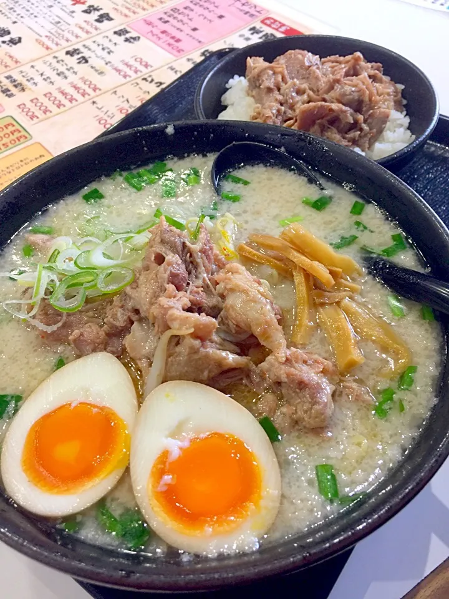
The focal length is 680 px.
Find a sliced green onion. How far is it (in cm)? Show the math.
Location: (327, 482)
Edges: (322, 463), (332, 500)
Span in the image = √((332 - 322)² + (500 - 463)²) = 38 px
True span ≈ 1.2 cm
Distance from the camera = focal length × true span / span in the image = 680 × 1.2 / 38 = 21.5 cm
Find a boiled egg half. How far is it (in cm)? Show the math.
Location: (202, 470)
Edges: (163, 384), (244, 550)
Span in the image = √((244 - 163)² + (550 - 384)²) = 185 px
True span ≈ 5.6 cm
Distance from the camera = focal length × true span / span in the image = 680 × 5.6 / 185 = 20.6 cm
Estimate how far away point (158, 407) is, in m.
0.22
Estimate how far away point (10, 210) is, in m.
0.28
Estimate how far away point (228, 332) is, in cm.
23.5
